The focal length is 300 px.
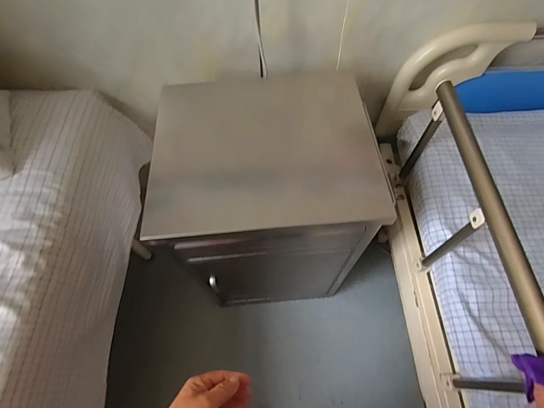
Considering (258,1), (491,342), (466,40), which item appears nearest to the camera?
(491,342)

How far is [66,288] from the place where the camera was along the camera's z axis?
0.66 meters

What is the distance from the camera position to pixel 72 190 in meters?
0.71

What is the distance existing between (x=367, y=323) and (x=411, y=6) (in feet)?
3.33

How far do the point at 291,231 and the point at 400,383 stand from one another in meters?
0.82

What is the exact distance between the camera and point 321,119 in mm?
895

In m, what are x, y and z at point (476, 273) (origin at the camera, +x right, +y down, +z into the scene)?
(0.439, 0.150, 0.649)

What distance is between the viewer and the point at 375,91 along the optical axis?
0.92 m

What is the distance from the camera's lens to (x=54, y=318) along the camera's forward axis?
61.7cm

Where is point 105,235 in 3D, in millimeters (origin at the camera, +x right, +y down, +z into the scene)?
(-432, 83, 787)

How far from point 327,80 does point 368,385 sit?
1.01 metres

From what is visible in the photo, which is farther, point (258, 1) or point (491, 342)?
point (258, 1)

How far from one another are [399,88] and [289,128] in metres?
0.33

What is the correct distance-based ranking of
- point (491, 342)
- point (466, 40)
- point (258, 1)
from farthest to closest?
1. point (466, 40)
2. point (258, 1)
3. point (491, 342)

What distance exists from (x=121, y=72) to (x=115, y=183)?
30.6cm

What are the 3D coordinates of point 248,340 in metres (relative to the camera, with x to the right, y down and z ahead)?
(-0.086, 0.503, 1.118)

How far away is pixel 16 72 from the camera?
832 millimetres

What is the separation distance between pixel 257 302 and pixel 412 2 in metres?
1.01

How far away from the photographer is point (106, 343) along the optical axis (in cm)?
76.4

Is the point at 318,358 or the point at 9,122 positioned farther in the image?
the point at 318,358

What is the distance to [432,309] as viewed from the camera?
73.8cm

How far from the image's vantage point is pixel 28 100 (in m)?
0.79

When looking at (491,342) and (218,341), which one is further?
(218,341)
